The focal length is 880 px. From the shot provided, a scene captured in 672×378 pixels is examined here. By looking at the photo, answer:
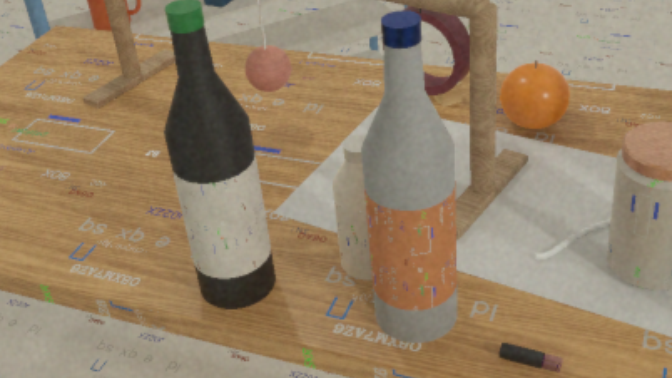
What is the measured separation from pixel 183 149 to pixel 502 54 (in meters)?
2.177

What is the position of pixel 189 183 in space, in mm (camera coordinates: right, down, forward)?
(-128, -5, 767)

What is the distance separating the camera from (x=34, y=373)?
1.849 meters

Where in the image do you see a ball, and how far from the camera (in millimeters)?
(268, 69), 1030 millimeters

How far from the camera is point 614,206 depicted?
80.8 cm

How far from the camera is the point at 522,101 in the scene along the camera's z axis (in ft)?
3.324

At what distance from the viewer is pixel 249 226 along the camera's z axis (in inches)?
31.70

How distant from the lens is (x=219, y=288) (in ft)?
2.746

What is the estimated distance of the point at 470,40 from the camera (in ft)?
2.766

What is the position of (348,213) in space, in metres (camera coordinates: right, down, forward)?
(0.011, 0.022, 0.823)

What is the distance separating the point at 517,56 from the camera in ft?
9.069

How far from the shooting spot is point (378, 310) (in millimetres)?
803

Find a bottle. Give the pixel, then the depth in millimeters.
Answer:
(410,196), 699 millimeters
